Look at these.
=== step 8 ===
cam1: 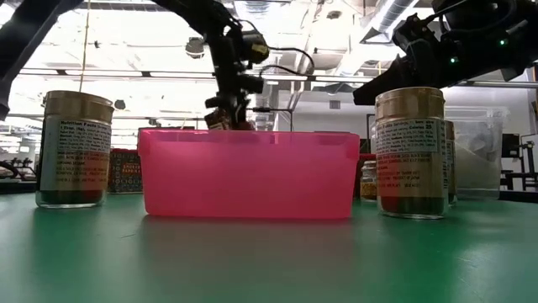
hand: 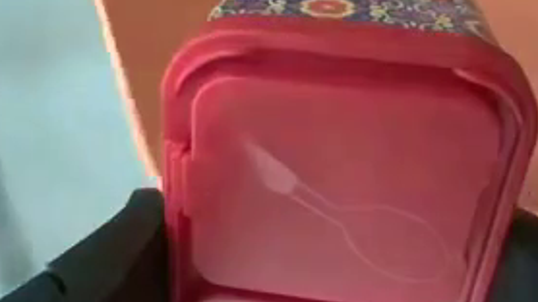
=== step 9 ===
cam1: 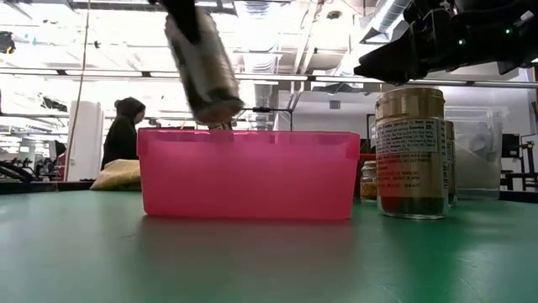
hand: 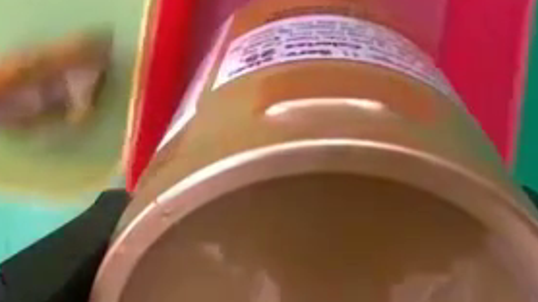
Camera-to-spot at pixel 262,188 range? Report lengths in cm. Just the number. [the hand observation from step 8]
7.6
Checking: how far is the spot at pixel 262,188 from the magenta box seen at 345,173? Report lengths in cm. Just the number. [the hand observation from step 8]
1.0
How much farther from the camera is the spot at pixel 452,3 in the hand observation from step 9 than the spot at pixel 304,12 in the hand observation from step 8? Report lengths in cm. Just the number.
17.6
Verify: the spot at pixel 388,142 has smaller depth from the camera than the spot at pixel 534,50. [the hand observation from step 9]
Yes
